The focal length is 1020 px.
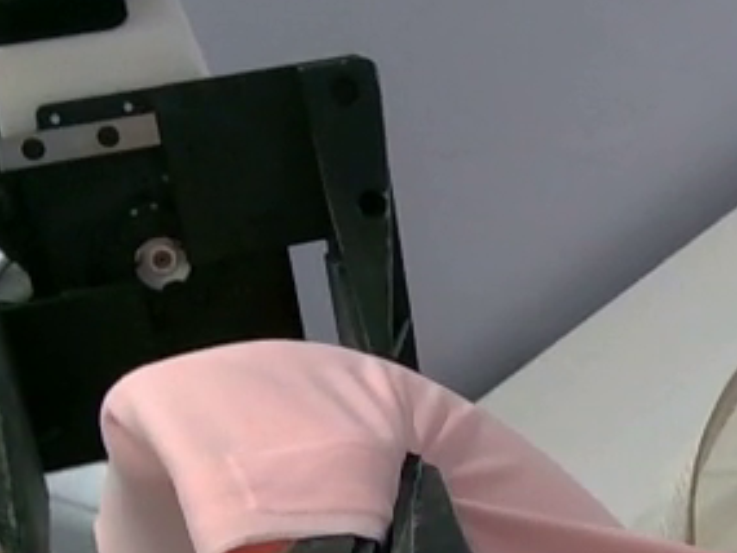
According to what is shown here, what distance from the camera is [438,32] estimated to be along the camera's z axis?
745mm

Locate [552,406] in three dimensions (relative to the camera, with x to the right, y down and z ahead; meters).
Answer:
(0.137, 0.098, 0.749)

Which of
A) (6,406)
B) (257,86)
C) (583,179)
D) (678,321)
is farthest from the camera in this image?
(583,179)

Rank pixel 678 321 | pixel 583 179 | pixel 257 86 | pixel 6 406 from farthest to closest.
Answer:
pixel 583 179, pixel 678 321, pixel 257 86, pixel 6 406

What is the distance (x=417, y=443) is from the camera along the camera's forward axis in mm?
151

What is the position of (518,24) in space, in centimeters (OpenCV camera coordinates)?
(10.9, -18.1, 74.6)

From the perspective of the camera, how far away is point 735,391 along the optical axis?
0.46 meters

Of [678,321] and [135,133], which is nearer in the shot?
[135,133]

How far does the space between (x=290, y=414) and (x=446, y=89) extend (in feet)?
2.09

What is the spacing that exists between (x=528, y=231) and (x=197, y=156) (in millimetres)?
556

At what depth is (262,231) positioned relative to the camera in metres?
0.29

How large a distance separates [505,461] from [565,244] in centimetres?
67.4

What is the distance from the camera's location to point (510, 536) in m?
0.15

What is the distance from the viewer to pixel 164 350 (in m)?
0.29

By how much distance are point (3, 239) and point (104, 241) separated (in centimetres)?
2.7

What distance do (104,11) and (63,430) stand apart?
0.11m

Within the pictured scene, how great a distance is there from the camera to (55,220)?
28.5cm

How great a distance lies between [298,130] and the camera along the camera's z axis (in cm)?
28.4

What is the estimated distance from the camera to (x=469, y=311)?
835mm

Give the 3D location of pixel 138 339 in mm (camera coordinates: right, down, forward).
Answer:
(-63, 18, 286)

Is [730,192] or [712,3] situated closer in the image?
[712,3]

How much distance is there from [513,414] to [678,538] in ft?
1.11
